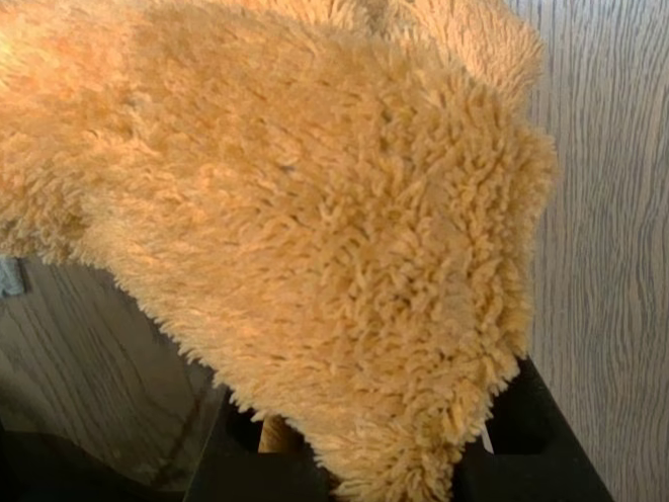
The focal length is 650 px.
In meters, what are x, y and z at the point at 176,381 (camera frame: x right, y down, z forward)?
(-0.129, 0.104, 0.520)

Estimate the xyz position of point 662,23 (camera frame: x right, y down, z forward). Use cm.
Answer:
(21.0, -14.7, 42.7)

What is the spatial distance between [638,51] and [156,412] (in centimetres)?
44.6

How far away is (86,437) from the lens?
0.540 metres

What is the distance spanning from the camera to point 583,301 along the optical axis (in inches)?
19.64

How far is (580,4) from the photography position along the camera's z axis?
421 mm

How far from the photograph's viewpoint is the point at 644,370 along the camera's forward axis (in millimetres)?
525

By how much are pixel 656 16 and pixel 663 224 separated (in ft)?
0.475

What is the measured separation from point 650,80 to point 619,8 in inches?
2.07

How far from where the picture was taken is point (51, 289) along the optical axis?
48.9 cm

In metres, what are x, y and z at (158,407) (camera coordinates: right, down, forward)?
(-0.147, 0.128, 0.528)

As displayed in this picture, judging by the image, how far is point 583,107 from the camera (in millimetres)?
444

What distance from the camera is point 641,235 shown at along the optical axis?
1.578 feet

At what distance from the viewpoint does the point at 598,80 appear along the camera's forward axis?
1.437 ft

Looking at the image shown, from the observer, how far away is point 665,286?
497mm

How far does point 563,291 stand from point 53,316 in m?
0.392
